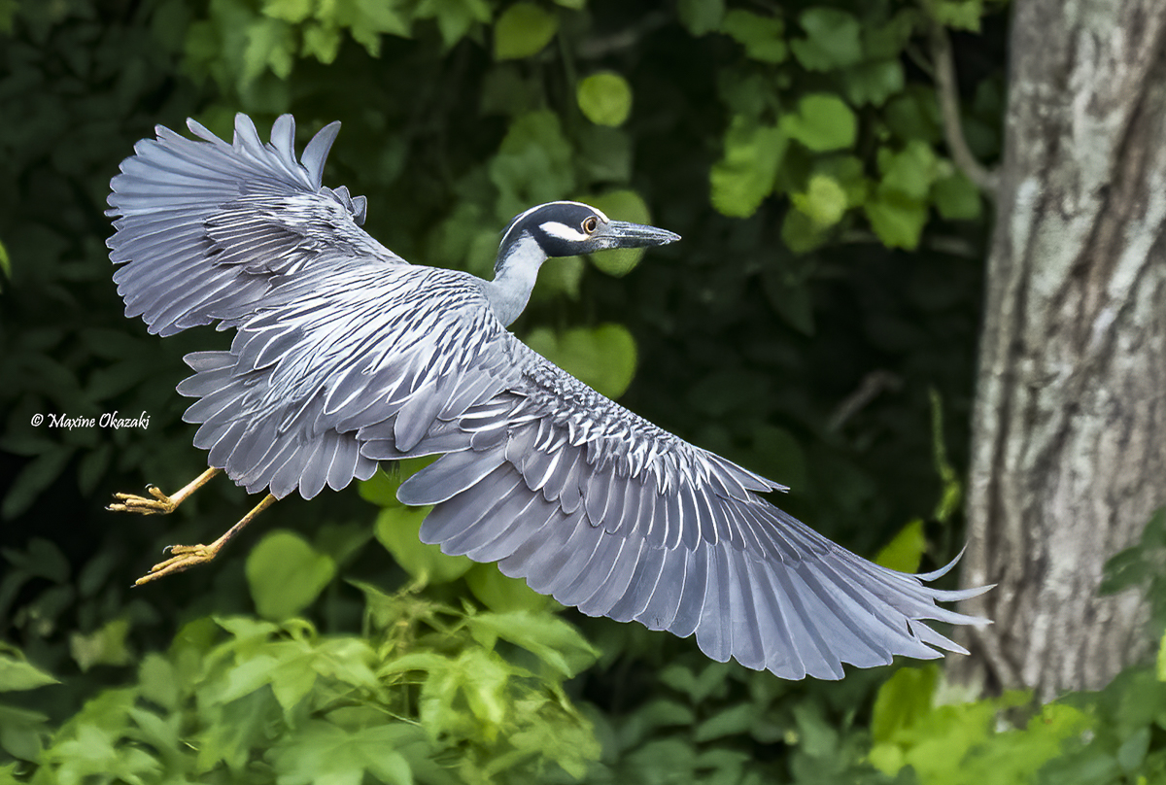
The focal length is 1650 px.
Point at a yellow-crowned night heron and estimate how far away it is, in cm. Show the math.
Pixel: (472, 408)
Opposite edges: (116, 205), (934, 653)
Apparent span = sqrt((934 - 116)**2 + (653 - 205)**2) = 933 px
Real span ~ 76.0 cm
Distance = focal length * real span / apparent span = 1650 * 76.0 / 933 = 134.4 cm
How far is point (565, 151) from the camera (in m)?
1.667
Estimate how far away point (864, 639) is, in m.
1.280
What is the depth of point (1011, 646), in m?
1.766
